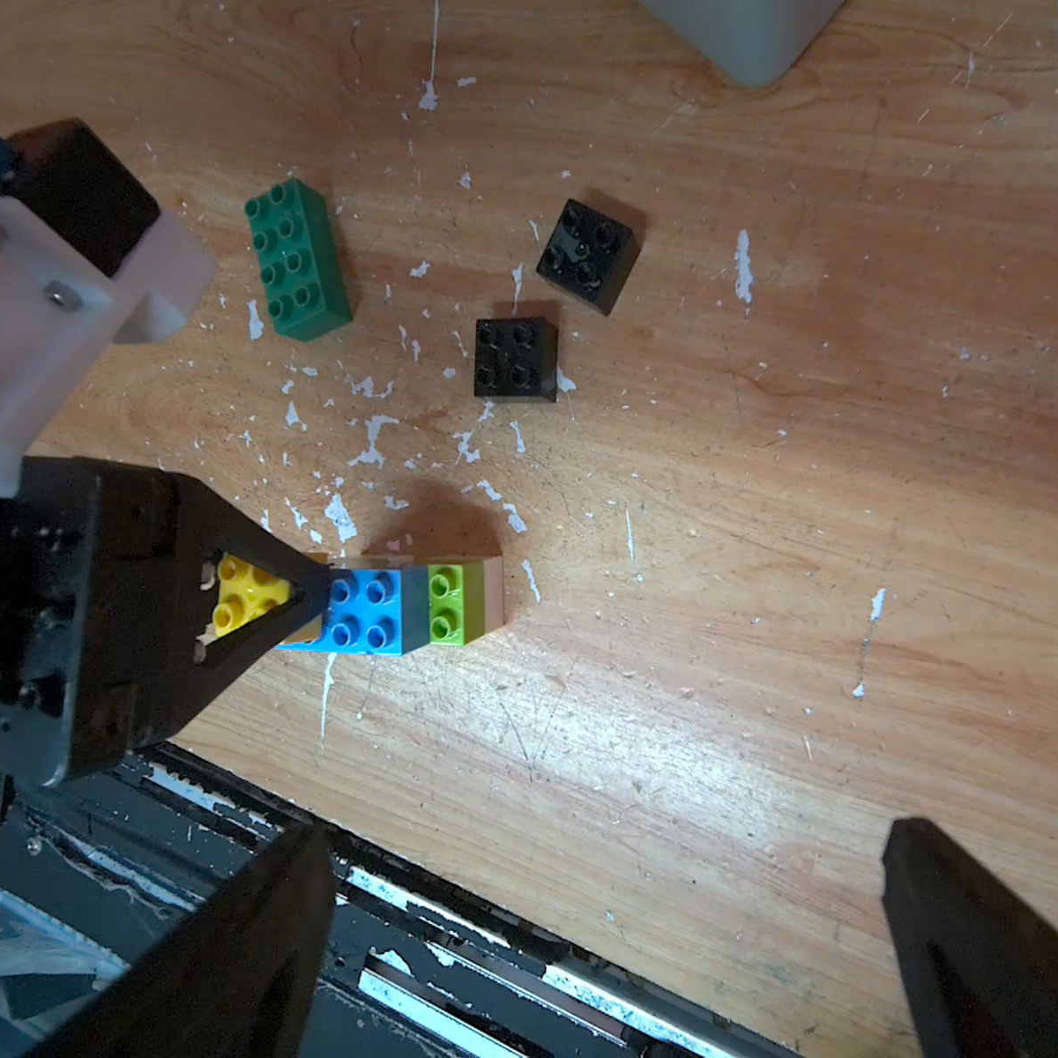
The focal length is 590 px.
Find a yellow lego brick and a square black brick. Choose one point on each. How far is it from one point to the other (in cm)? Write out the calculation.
Yellow lego brick: at (250, 592), depth ≈ 21.2 cm
Square black brick: at (515, 354), depth ≈ 25.9 cm
Gap across the image ≈ 12.6 cm
Depth gap = 25.9 − 21.2 = 4.7 cm
Distance = √(gap across the image² + depth gap²) = √(12.6² + 4.7²) = 13.4 cm
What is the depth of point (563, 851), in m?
0.276
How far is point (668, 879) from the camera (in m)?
0.263
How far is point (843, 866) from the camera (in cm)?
24.3
